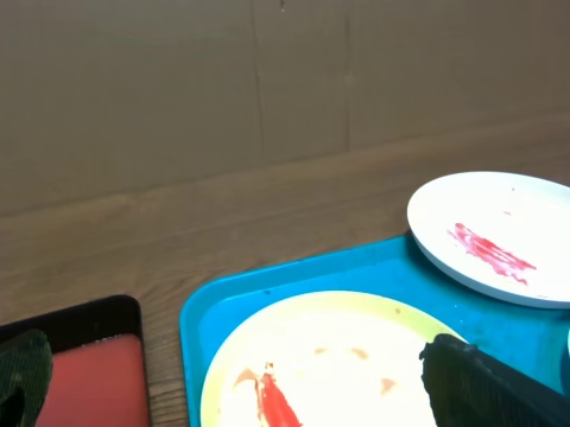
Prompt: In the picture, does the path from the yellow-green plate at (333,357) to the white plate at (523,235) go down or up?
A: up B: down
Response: A: up

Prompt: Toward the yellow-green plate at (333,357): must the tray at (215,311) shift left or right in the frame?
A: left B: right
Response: B: right

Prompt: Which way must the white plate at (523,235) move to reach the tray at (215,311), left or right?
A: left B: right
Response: A: left

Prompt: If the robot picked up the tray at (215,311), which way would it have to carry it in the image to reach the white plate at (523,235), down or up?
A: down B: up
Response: B: up

